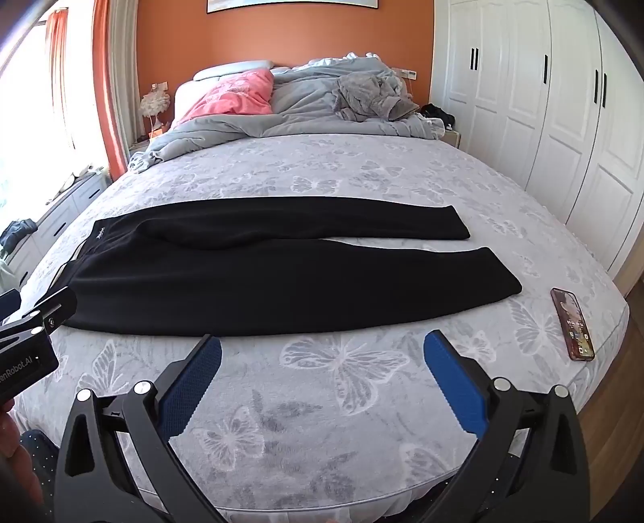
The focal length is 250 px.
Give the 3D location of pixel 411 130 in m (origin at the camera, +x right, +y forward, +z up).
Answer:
(0.491, 1.138, 0.697)

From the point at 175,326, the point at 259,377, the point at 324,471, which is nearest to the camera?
the point at 324,471

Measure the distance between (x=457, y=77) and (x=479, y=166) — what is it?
154.4cm

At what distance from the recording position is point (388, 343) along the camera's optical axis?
10.69 inches

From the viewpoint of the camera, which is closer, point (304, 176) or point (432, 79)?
point (304, 176)

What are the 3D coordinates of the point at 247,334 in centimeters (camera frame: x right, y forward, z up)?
(-8.6, 27.8, -8.9)

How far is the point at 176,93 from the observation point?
1.384m

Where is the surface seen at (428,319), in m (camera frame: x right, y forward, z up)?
(0.140, 0.295, -0.077)

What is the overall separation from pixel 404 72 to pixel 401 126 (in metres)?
1.191

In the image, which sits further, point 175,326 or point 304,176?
point 304,176

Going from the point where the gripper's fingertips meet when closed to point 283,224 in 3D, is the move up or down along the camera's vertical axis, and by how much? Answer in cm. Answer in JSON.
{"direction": "up", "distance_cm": 10.0}

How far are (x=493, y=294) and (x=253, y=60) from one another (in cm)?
221.9

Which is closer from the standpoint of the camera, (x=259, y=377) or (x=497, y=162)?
(x=259, y=377)

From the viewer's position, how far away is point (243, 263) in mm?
362

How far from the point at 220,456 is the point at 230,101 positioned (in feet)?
4.686

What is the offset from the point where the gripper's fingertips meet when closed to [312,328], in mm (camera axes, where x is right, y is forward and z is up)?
(-10, 155, -43)

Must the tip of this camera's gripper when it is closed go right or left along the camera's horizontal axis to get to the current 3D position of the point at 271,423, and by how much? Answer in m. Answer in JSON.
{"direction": "left", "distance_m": 0.048}

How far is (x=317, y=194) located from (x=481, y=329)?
0.442 m

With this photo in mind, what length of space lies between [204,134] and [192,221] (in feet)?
2.691

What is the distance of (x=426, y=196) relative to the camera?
57.8 centimetres

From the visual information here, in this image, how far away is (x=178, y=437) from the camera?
17.3 cm

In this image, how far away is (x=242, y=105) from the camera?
1072mm

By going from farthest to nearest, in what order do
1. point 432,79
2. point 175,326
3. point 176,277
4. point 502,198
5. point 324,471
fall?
point 432,79 → point 502,198 → point 176,277 → point 175,326 → point 324,471

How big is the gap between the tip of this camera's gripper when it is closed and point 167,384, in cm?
8.3

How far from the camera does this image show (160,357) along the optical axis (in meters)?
0.244

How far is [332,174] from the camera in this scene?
668 millimetres

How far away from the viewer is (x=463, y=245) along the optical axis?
420 millimetres
